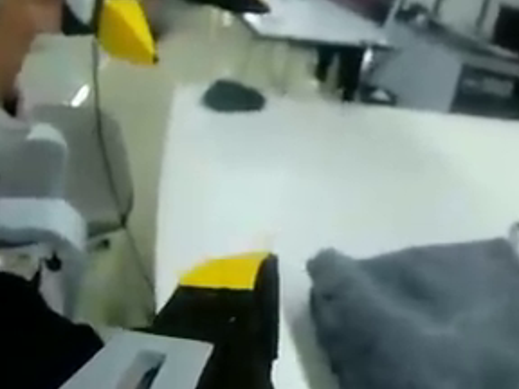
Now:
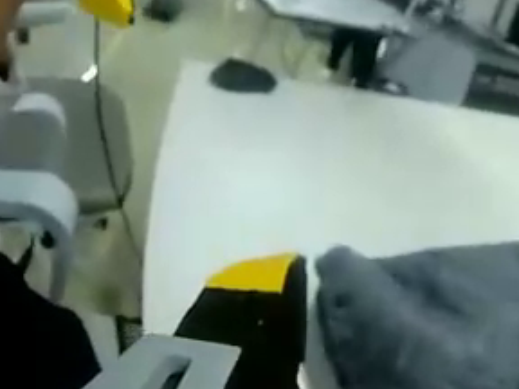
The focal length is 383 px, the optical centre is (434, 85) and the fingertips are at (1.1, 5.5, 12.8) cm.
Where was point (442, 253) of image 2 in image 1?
[422, 250]
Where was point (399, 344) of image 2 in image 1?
[381, 332]
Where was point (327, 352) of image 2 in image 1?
[319, 341]
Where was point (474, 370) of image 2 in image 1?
[449, 352]
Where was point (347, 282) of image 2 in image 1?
[334, 280]
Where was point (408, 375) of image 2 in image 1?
[390, 359]
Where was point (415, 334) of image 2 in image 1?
[395, 323]
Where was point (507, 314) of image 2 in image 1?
[479, 302]
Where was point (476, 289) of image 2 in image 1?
[452, 281]
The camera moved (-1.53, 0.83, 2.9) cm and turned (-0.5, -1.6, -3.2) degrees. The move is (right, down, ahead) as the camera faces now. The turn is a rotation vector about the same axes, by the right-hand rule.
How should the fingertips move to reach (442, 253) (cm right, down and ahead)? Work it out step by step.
Match in image 1: (422, 250)
Lens distortion: too large to triangulate
Depth by eye ≈ 24.0 cm
Right of the camera ≈ 0.5 cm
Down from the camera ≈ 11.2 cm
Offset = (right, down, depth) − fingertips = (0.5, 11.2, 24.0) − (1.1, 5.5, 12.8) = (-0.6, 5.7, 11.2) cm
If I closed now, would that point be between the fingertips? no
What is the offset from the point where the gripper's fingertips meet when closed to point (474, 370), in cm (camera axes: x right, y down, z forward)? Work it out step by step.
Match in image 1: (449, 352)
Lens distortion: too large to triangulate
Depth by eye ≈ 16.0 cm
Right of the camera ≈ 2.1 cm
Down from the camera ≈ 15.0 cm
Offset = (right, down, depth) − fingertips = (2.1, 15.0, 16.0) − (1.1, 5.5, 12.8) = (1.0, 9.5, 3.2) cm
If I closed now, would that point be between the fingertips? no
